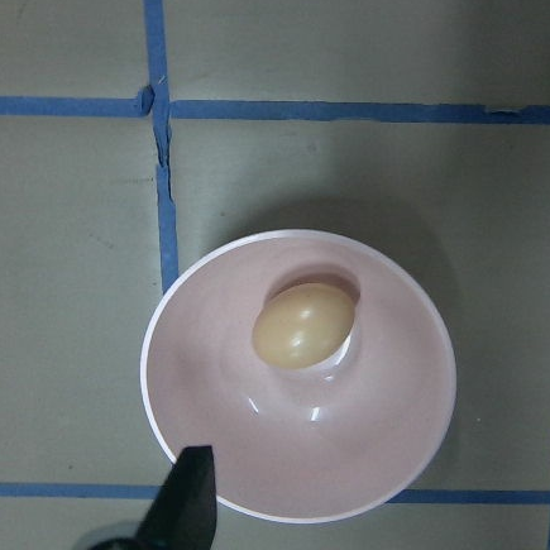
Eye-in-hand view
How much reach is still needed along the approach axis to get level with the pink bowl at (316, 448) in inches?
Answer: 6.2 inches
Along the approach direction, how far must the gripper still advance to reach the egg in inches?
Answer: 5.7 inches
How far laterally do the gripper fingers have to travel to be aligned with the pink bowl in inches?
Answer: left by 1.1 inches
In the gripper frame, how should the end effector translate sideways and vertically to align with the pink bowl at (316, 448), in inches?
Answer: left by 1.1 inches, down by 2.8 inches
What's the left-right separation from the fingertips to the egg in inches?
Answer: left by 1.3 inches
